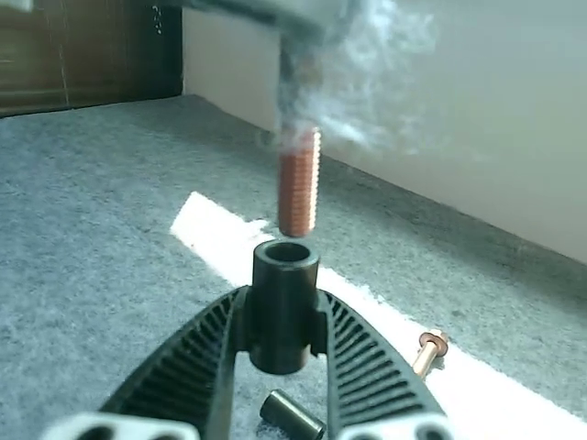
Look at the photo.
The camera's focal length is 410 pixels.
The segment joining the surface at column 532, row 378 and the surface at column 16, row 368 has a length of 32.4cm.
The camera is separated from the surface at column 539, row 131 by 40.4cm.
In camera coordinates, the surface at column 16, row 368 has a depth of 23.9cm.
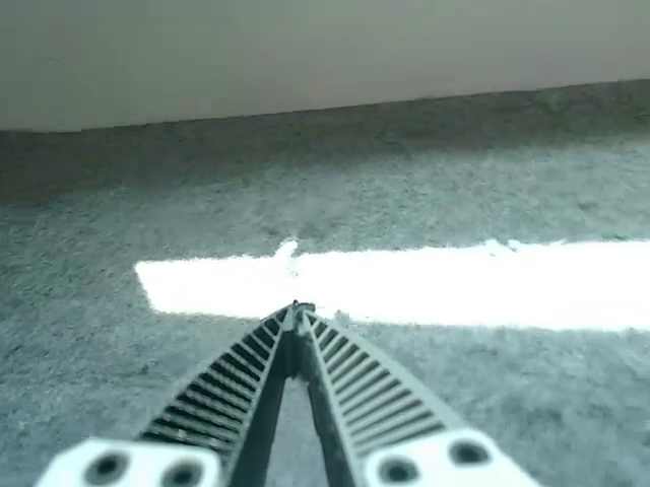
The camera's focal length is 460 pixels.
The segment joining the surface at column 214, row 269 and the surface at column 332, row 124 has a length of 19.0cm.
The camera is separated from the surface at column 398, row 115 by 40.7cm.
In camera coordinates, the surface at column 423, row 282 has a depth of 25.5cm.
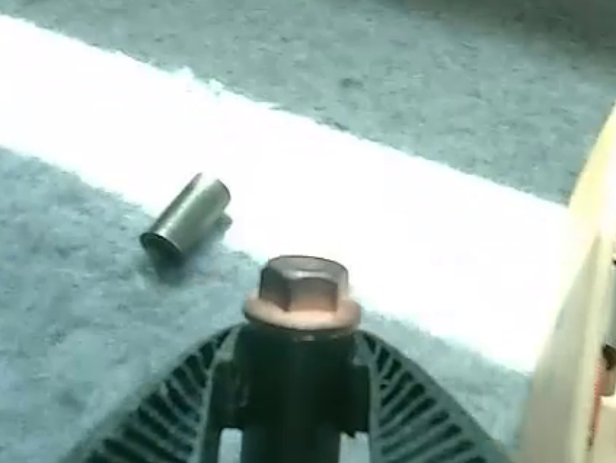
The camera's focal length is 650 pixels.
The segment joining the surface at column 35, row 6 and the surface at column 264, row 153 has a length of 15.1cm.
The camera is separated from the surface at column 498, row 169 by 27.6cm.
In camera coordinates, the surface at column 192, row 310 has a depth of 22.3cm.
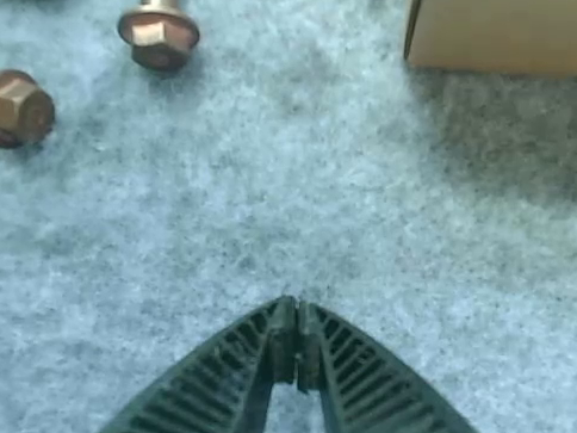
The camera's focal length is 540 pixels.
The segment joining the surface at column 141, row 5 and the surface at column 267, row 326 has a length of 8.9cm.
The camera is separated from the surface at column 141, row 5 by 14.4cm.
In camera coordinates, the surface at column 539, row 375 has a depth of 12.9cm.
